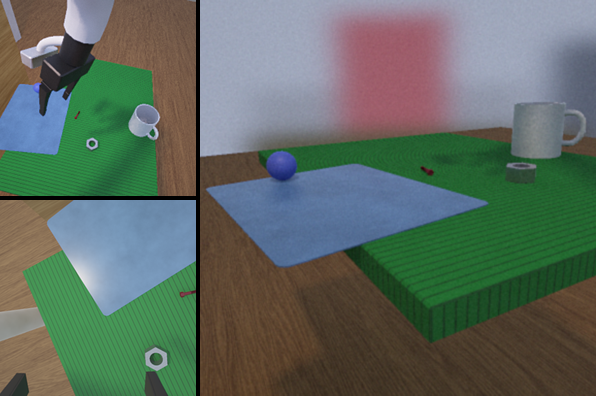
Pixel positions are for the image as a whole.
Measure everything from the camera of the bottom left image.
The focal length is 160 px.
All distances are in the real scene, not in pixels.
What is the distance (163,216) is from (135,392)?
1.166ft

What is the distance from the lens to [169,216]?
0.310 meters

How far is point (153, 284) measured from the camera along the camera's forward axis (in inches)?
12.52

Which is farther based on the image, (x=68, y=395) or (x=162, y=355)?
(x=68, y=395)

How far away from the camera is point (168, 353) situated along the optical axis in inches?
12.43

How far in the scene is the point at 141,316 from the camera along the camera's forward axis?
325 mm

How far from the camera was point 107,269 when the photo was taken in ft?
1.102

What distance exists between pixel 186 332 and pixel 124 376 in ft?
0.498

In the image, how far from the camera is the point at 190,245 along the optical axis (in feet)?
0.995

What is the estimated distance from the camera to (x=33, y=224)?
3.452 feet

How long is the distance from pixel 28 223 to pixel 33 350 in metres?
0.811

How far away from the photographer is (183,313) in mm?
309

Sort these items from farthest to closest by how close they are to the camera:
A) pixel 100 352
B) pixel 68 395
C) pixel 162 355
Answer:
pixel 68 395
pixel 100 352
pixel 162 355

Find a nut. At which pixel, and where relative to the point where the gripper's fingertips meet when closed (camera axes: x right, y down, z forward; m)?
(158,363), offset (0.121, 0.081, 0.224)

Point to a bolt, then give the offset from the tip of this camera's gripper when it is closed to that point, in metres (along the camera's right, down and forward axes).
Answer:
[189, 293], offset (0.177, -0.053, 0.214)

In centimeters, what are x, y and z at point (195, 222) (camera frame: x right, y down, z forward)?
(18.4, -14.1, 30.1)

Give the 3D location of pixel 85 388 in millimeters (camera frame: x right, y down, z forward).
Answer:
(-26, 193, 351)

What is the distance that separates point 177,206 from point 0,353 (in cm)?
126.0
